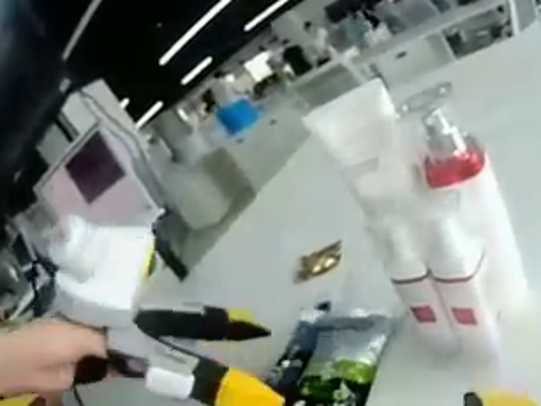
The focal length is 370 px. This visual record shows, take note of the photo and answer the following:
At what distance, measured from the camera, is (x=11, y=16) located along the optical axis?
0.527m

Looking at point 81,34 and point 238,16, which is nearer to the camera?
point 81,34

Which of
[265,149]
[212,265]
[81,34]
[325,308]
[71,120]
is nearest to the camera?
[325,308]

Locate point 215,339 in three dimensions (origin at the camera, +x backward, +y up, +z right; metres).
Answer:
(-0.322, -0.124, -0.050)

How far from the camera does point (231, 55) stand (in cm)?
473.0

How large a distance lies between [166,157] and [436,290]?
4.219 m

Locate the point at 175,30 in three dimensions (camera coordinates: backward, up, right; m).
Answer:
(-4.468, 2.300, -1.220)

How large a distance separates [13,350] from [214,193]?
11.933 ft

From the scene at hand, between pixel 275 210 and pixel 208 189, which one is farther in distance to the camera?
pixel 208 189

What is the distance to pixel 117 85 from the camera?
4584mm

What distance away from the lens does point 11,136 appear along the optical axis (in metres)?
0.680

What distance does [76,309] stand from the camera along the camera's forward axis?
234mm

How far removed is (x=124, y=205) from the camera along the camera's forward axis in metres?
0.790

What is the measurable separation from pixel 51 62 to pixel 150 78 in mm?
4535

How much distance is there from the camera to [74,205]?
2.752 feet

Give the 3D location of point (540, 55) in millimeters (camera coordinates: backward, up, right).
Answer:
(-610, 334, 585)

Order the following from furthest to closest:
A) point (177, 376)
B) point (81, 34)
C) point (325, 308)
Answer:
point (81, 34) → point (325, 308) → point (177, 376)

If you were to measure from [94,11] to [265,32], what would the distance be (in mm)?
2309

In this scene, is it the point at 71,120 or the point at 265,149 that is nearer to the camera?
the point at 71,120

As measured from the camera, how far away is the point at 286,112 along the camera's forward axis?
2.738m

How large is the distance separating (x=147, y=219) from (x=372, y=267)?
52.3 cm

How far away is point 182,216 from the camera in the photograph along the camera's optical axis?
3.995 meters

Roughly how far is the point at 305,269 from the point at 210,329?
7.68 inches
